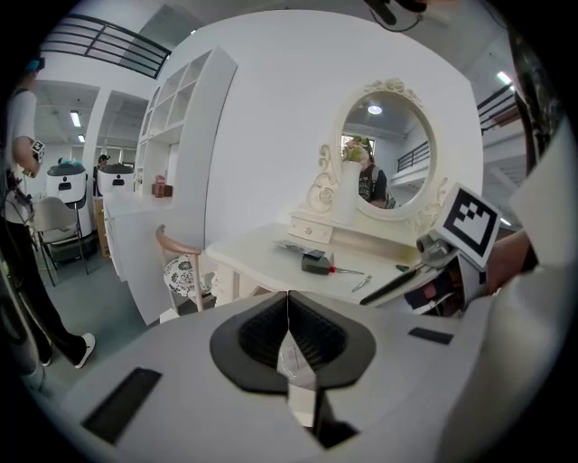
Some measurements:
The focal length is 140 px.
Q1. Is the separation between pixel x=310, y=223 and the camera under 40cm?
A1. no

Q2. Not the pixel distance, the real one: how far is pixel x=246, y=289 from pixel x=258, y=219? (in centimeters)
A2. about 48.2cm

Q3. What depth would a depth sensor at the camera report for pixel x=328, y=318? (in centimeters)
A3. about 6.7cm

Q4. Camera distance of pixel x=246, y=289? (in centimeters)
A4. about 32.8cm

Q5. Is distance camera to pixel x=323, y=118 smaller than 40cm?
A5. no

Q6. Which one's further back, pixel x=258, y=219 or pixel x=323, y=260?
A6. pixel x=258, y=219

